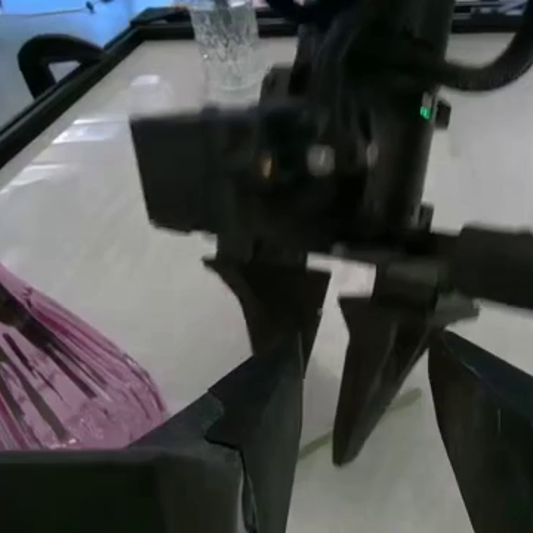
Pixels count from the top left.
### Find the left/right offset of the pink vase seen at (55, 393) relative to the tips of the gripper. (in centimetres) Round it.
left 10

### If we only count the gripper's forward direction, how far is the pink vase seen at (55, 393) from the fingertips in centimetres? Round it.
5

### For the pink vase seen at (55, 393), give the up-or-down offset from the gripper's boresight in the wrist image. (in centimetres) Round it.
down 4

